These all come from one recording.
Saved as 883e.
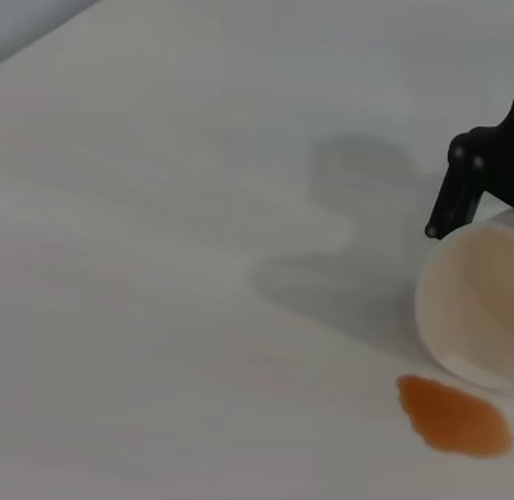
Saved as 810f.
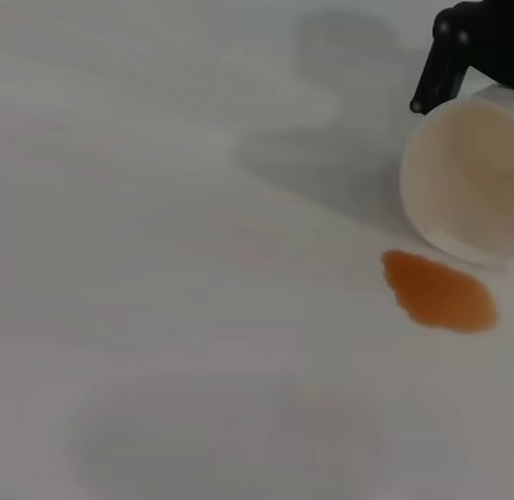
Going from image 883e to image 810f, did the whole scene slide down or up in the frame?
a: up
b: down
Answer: a: up
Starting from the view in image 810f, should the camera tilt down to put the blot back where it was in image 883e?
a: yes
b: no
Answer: b: no
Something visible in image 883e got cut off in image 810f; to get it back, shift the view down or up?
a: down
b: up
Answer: b: up
